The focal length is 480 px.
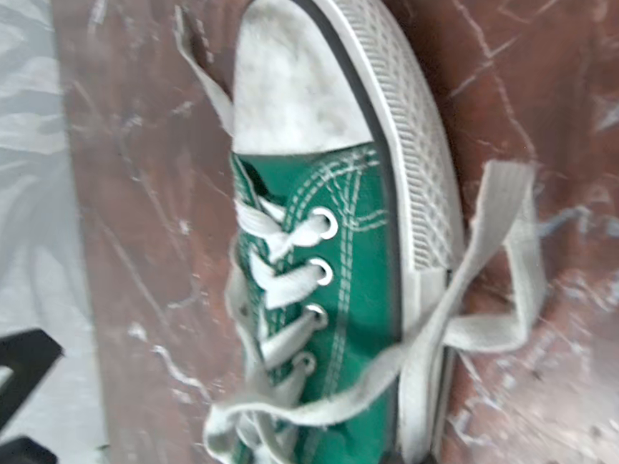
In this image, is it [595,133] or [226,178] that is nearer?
[595,133]

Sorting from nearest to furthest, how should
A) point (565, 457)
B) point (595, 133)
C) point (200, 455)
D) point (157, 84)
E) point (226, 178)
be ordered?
point (595, 133) → point (565, 457) → point (226, 178) → point (157, 84) → point (200, 455)

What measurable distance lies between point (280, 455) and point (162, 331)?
304 mm

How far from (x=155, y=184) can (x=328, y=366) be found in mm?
271

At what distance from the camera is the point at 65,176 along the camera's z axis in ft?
2.376

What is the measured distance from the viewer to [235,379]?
328 millimetres

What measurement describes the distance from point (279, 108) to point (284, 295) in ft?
0.185

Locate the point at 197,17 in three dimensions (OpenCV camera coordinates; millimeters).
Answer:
(-63, -118, 293)

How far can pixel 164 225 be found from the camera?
1.306 feet

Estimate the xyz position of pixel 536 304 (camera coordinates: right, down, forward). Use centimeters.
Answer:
(6.4, 1.9, 12.9)

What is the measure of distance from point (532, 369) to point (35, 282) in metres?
0.719

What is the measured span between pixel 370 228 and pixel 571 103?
0.065 metres

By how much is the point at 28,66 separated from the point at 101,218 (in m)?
0.263

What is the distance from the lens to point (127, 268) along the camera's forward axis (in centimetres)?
50.8

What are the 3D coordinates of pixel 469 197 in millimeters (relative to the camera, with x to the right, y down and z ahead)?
(51, -10, 145)

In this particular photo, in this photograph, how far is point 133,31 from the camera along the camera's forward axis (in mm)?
391

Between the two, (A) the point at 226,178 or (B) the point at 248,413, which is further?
(A) the point at 226,178

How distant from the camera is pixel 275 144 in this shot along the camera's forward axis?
0.159 m

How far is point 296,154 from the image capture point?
153 mm

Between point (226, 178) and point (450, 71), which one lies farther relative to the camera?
point (226, 178)

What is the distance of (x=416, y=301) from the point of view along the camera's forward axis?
14.4 centimetres

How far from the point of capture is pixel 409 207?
0.139m

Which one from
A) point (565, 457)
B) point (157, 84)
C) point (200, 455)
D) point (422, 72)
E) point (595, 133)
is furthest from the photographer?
point (200, 455)
